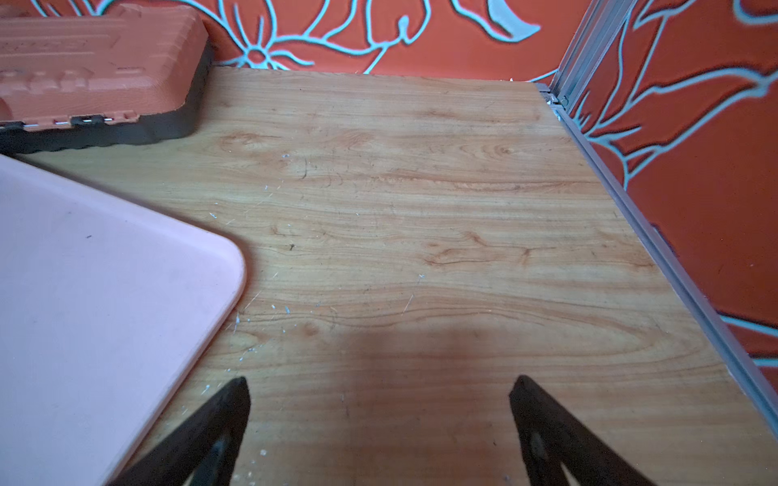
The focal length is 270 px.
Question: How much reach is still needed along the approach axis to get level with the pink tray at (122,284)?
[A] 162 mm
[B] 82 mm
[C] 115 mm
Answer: [B]

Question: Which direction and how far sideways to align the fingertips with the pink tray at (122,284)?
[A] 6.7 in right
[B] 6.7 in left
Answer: [B]

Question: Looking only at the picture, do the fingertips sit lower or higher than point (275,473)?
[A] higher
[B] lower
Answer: [A]

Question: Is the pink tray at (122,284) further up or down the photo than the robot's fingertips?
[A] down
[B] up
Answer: [B]

